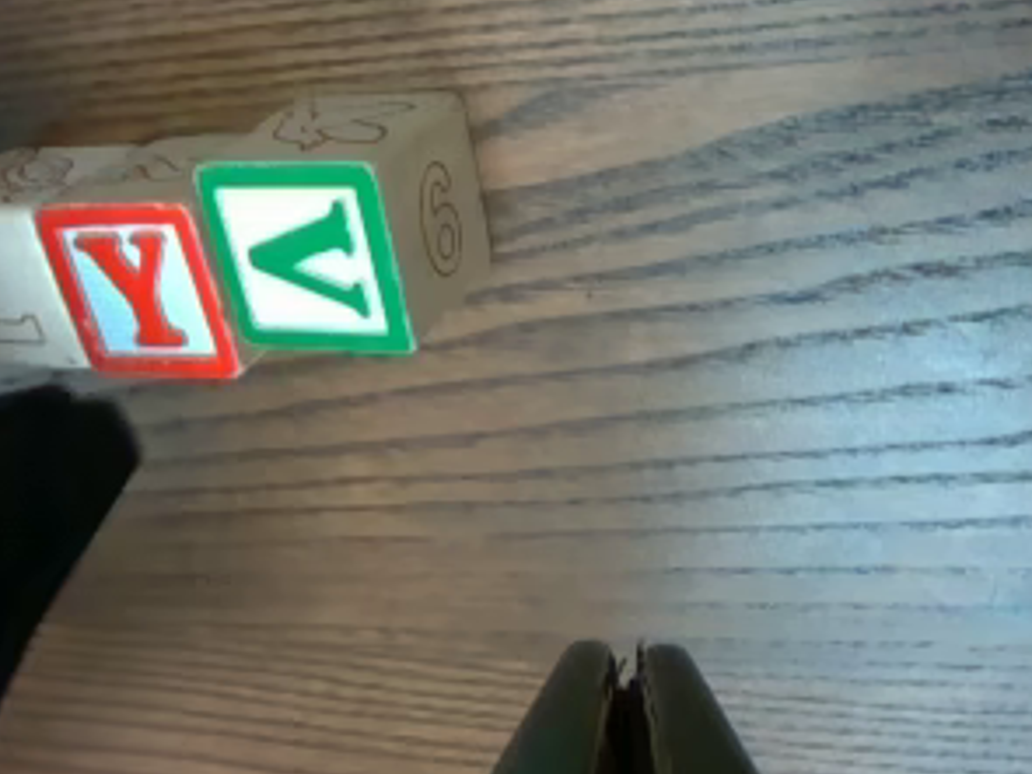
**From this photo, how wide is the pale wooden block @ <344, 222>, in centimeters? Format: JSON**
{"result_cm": 4.0}

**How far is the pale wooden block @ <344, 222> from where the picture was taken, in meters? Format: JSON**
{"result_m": 0.157}

